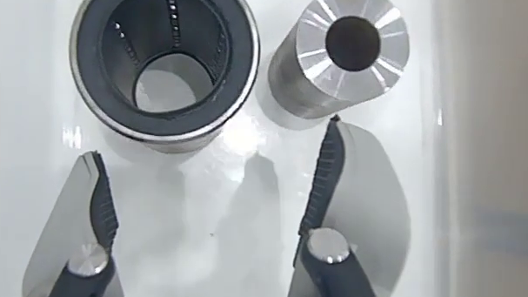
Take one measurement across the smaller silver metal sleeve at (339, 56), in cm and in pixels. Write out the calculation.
Actual size ≈ 3.6 cm
Edges: (294, 25), (388, 90)
Size in pixels = √((388 - 294)² + (90 - 25)²) = 114 px
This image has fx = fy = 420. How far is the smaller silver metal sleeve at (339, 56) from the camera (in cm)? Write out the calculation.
Distance = focal length · actual size / size in pixels = 420 · 3.6 / 114 = 13.3 cm
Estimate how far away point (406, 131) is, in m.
0.181
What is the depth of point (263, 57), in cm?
18.1
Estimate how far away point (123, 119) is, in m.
0.109
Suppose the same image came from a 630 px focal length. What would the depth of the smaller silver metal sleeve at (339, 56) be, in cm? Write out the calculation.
Distance = focal length · actual size / size in pixels = 630 · 3.6 / 114 = 19.9 cm
